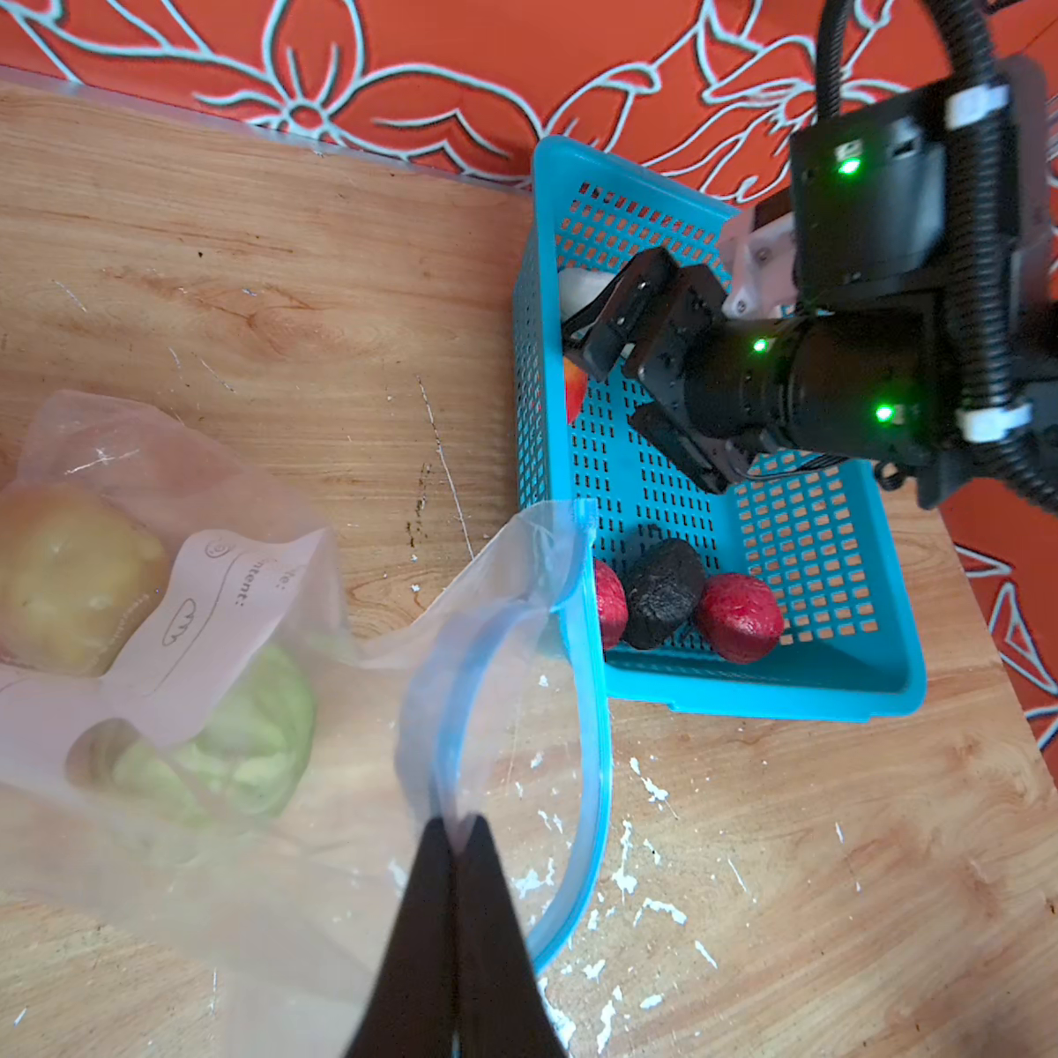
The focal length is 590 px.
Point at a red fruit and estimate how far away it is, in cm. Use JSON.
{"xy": [740, 619], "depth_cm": 39.9}
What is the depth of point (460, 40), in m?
0.44
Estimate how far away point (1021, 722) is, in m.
0.56
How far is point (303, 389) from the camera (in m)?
0.39
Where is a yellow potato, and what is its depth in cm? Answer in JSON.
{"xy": [70, 567], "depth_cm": 26.1}
